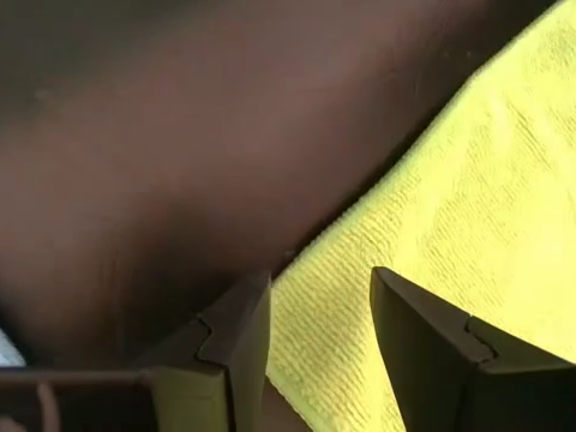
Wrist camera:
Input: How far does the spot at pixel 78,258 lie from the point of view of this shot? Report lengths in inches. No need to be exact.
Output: From the lens, the spot at pixel 78,258 is about 4 in away.
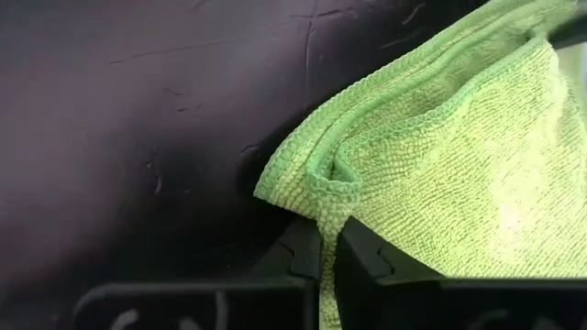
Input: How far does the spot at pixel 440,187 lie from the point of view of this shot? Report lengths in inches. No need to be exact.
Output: From the lens, the spot at pixel 440,187 is about 5 in away.
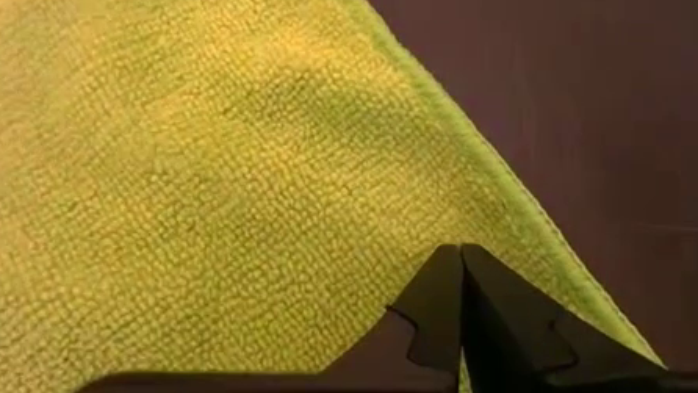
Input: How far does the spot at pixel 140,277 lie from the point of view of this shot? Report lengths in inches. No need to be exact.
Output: From the lens, the spot at pixel 140,277 is about 5 in away.
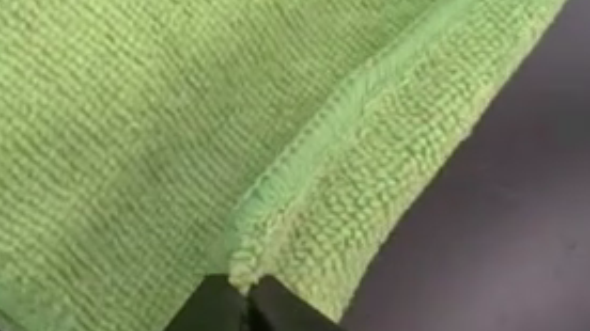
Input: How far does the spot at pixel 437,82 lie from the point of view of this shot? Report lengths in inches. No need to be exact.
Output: From the lens, the spot at pixel 437,82 is about 6 in away.
